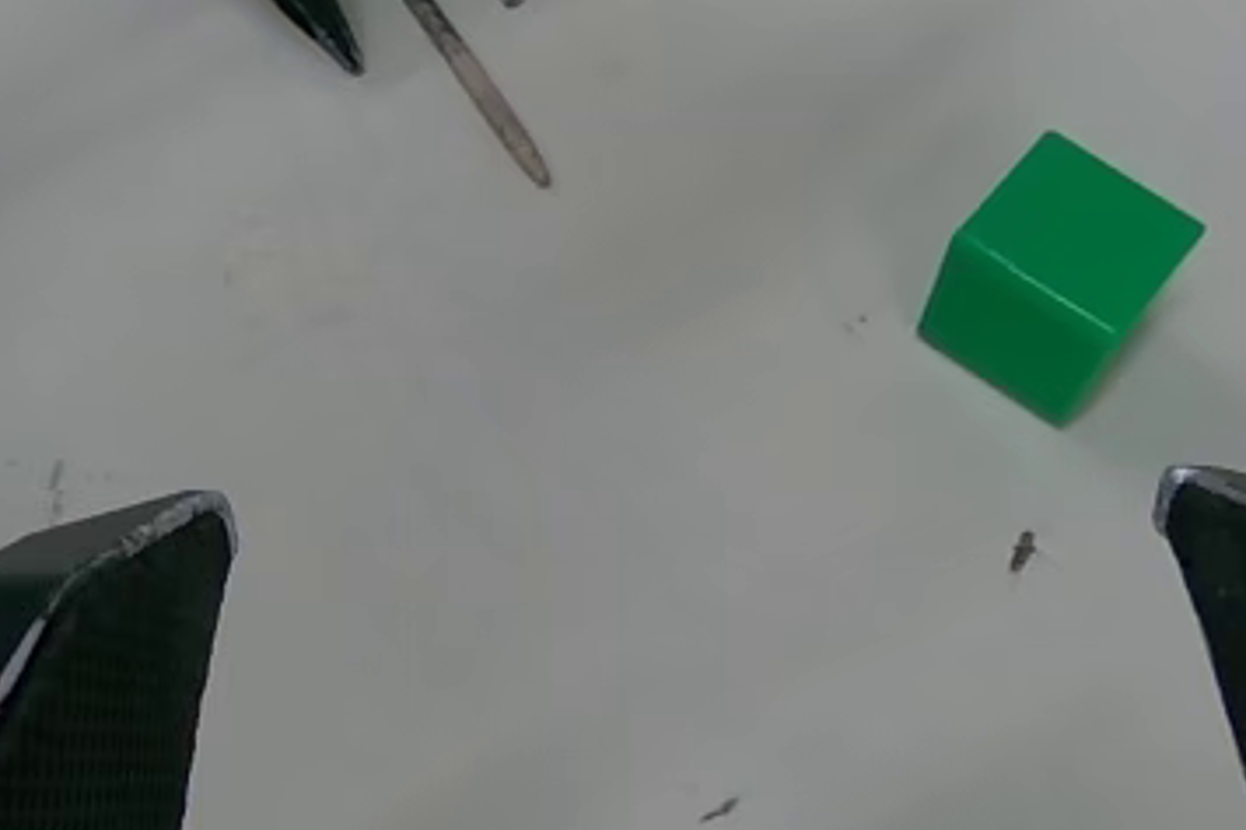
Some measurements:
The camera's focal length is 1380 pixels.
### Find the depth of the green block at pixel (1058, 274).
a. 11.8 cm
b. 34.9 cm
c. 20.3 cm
c

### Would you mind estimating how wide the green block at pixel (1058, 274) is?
3.0 cm.

